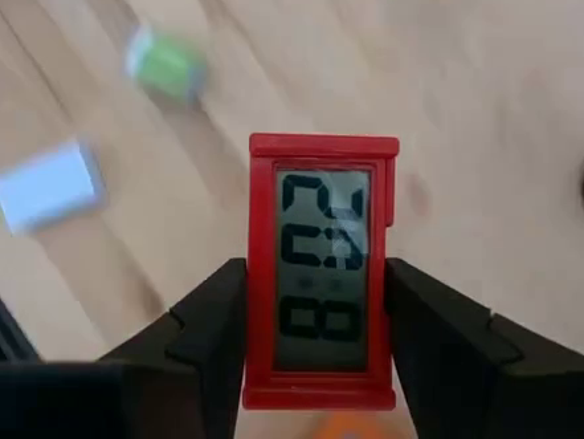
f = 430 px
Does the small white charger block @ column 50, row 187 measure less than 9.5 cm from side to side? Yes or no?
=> Yes
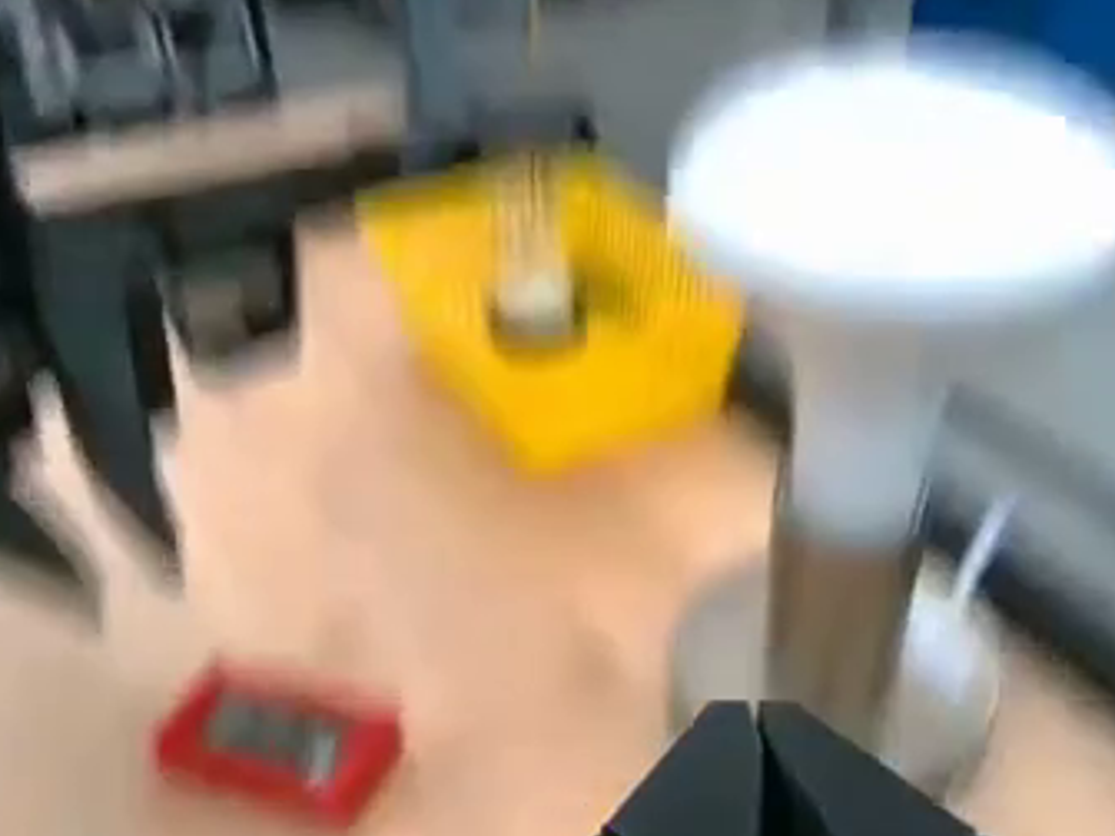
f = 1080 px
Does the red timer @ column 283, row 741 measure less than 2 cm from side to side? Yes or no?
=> No
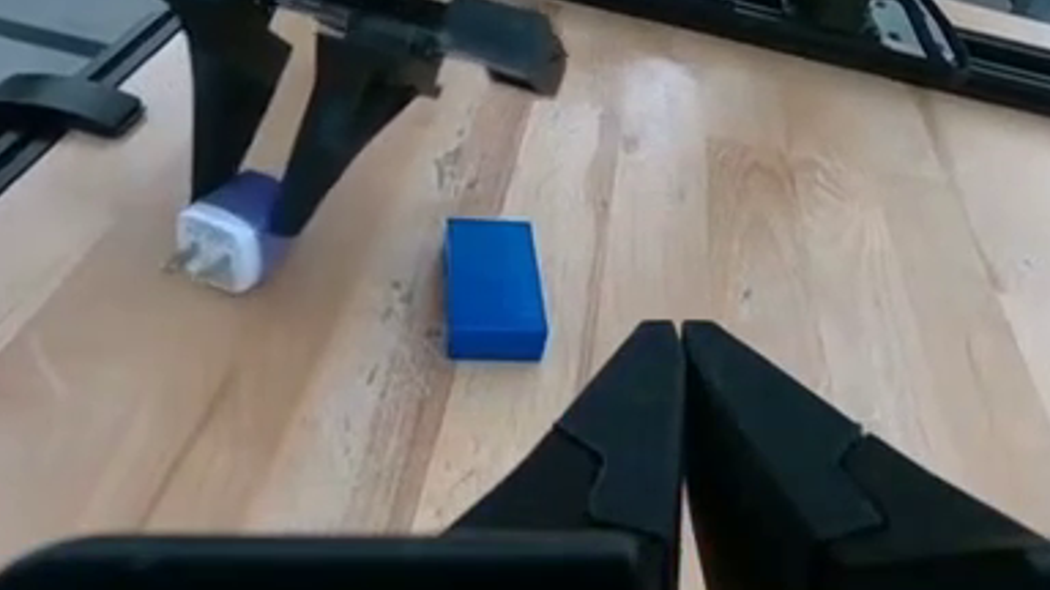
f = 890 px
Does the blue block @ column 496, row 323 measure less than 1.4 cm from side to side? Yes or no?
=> No
